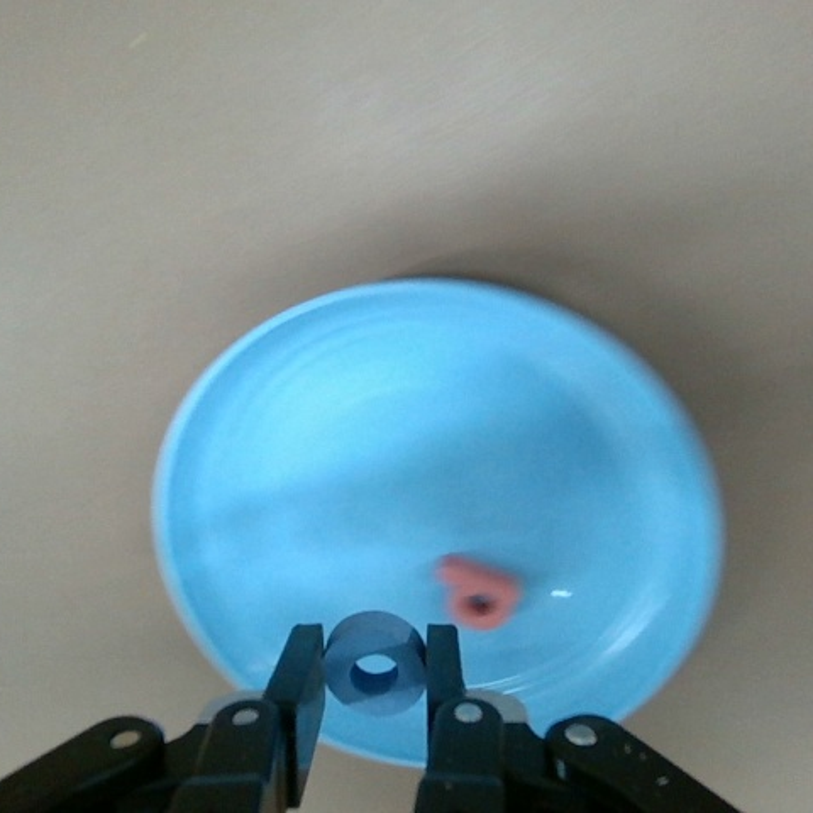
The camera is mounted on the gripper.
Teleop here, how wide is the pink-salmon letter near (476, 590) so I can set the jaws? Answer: Approximately 3 centimetres.
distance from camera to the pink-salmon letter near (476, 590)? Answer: 25 centimetres or so.
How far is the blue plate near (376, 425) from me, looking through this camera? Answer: That's 23 centimetres.
